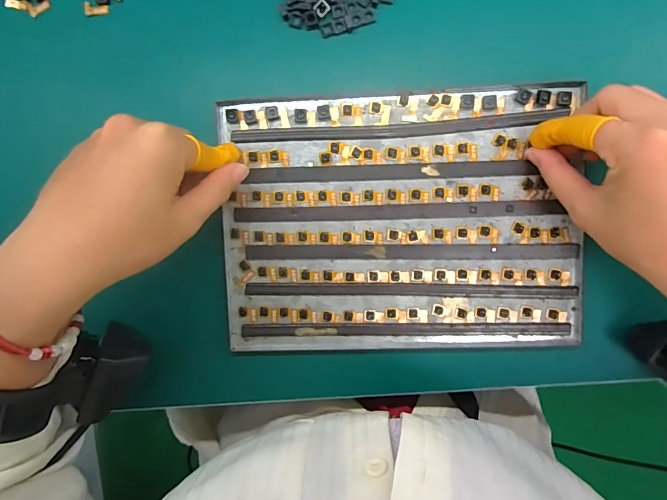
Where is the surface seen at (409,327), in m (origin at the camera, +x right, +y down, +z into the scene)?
(0.055, 0.057, 0.302)

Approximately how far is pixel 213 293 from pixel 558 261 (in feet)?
0.840

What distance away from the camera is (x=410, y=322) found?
30.1cm

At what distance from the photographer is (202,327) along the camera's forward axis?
1.060 ft

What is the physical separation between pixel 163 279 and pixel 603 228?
28.6 cm

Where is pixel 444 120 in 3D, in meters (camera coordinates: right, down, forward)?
(0.077, -0.089, 0.287)

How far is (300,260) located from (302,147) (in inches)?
3.19

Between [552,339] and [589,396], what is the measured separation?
289mm

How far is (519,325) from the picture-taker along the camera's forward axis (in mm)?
298

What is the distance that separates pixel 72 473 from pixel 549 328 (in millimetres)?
343

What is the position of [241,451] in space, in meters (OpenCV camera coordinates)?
(-0.058, 0.127, 0.259)

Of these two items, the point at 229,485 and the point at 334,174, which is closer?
the point at 229,485

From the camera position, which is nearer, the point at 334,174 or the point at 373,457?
the point at 373,457

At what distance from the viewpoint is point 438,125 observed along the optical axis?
287mm

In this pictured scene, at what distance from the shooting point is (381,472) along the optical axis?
0.228m

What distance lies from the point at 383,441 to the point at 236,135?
22.3 centimetres

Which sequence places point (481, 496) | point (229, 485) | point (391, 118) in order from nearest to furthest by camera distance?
point (481, 496) < point (229, 485) < point (391, 118)

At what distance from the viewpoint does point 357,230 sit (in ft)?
0.973

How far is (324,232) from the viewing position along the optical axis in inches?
11.75

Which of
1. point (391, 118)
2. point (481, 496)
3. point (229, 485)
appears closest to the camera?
point (481, 496)

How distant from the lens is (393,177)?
11.53 inches

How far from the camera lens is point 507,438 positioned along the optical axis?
0.911ft

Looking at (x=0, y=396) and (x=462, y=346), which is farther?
(x=462, y=346)
